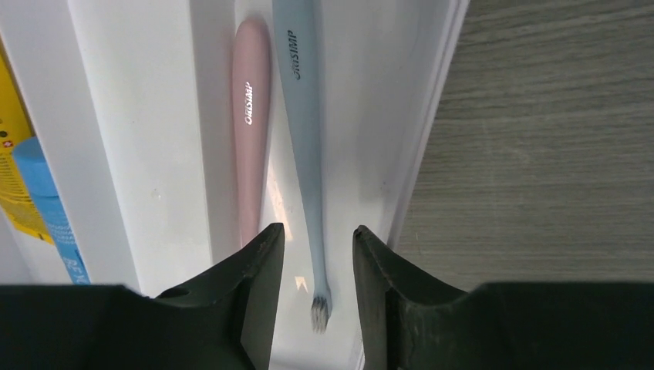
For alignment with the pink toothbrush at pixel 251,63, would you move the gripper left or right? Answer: Left, I think.
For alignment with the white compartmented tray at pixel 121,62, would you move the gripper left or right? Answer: Left, I think.
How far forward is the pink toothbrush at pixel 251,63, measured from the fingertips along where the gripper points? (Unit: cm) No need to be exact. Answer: Estimated 5 centimetres.
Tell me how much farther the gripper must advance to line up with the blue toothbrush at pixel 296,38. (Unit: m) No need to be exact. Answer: About 0.05 metres along the axis.
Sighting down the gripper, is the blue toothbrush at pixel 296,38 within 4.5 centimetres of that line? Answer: Nope.
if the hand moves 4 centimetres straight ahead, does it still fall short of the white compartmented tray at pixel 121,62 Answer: Yep.
